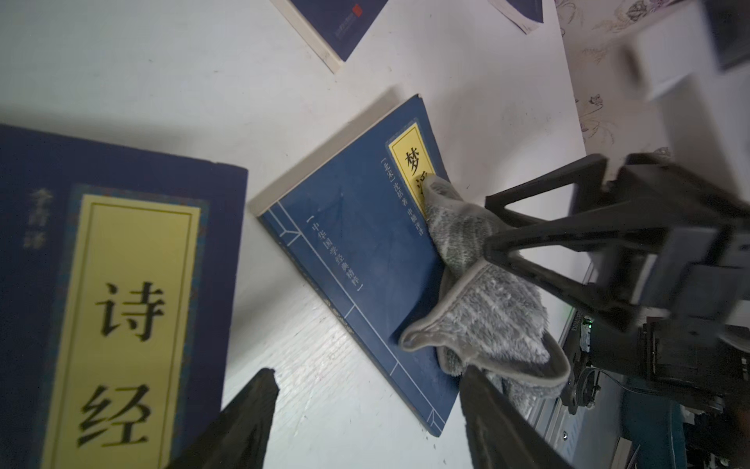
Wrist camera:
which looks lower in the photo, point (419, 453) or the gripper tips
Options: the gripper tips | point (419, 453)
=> point (419, 453)
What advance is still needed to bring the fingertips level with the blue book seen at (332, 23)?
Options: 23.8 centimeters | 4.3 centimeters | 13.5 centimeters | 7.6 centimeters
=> 13.5 centimeters
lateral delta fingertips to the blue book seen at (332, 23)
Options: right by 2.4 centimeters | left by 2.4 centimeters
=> left by 2.4 centimeters
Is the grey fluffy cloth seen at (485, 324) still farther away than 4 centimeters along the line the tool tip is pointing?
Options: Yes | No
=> Yes
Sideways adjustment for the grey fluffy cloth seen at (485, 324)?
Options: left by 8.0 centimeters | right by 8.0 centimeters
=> right by 8.0 centimeters
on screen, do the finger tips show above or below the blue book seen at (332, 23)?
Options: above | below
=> below
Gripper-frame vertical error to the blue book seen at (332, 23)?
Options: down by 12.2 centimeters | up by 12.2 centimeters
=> up by 12.2 centimeters
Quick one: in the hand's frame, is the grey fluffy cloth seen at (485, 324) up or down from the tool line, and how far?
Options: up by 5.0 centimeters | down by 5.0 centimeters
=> down by 5.0 centimeters
